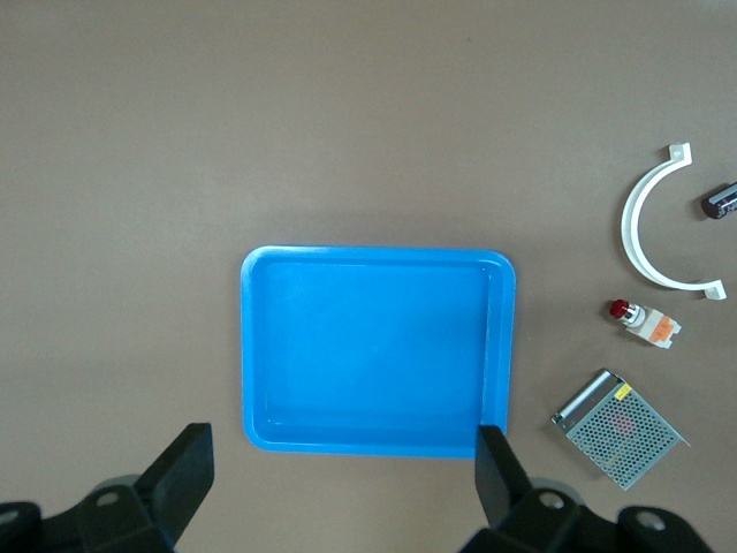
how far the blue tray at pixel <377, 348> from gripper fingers ~41.9 cm
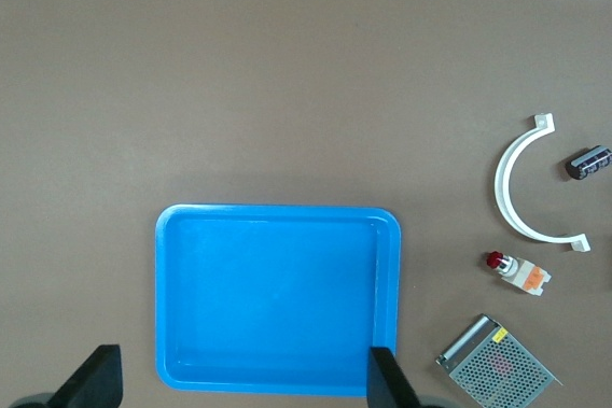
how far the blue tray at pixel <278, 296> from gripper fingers ~44.5 cm
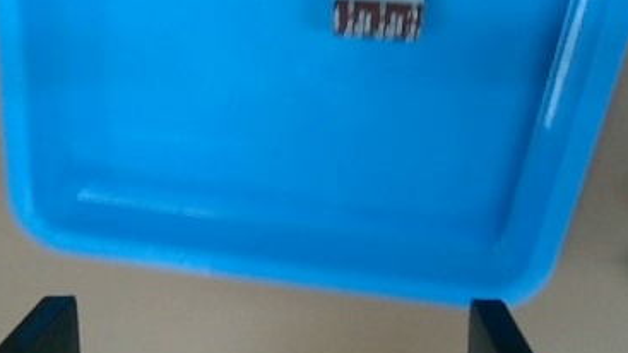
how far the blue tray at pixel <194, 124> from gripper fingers ~25.3 cm
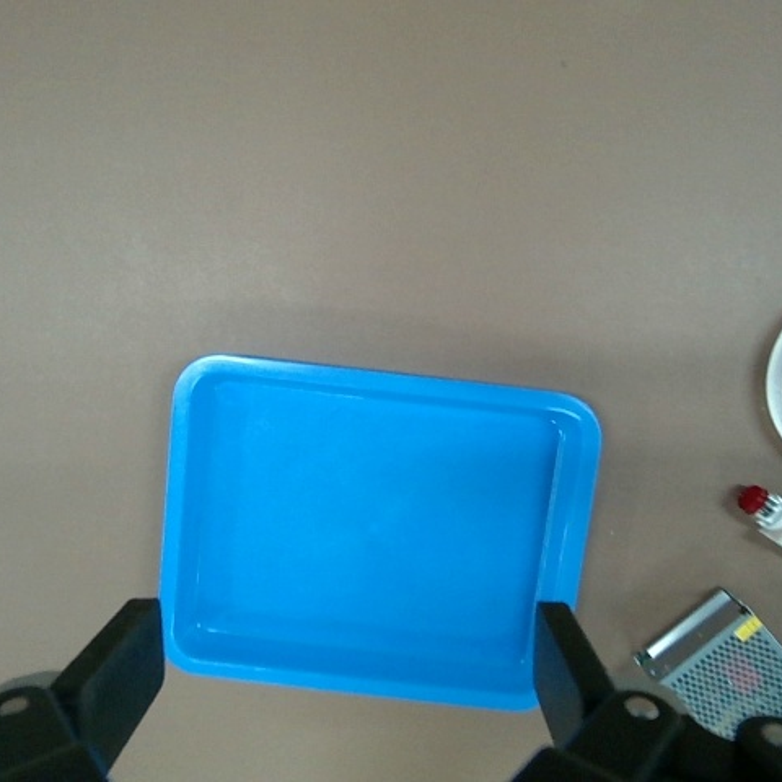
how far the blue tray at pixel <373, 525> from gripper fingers ~36.8 cm
